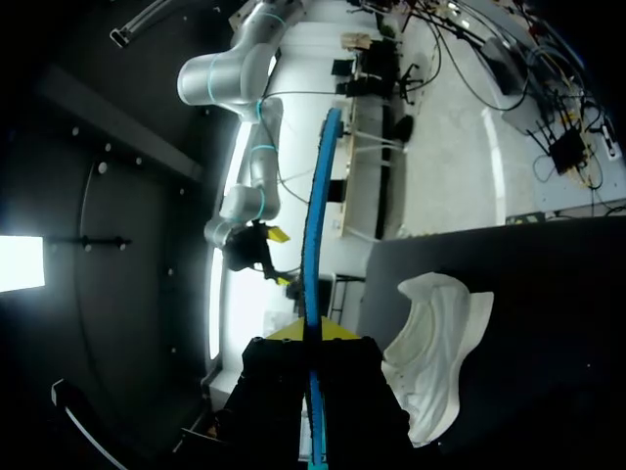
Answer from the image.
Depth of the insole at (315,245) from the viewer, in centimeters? 9.9cm.
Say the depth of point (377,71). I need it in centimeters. 239.1cm.
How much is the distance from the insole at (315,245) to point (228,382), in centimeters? 415.9cm.
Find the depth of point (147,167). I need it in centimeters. 182.2cm.
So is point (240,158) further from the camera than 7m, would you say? No.
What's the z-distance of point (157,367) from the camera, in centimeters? 212.6cm.
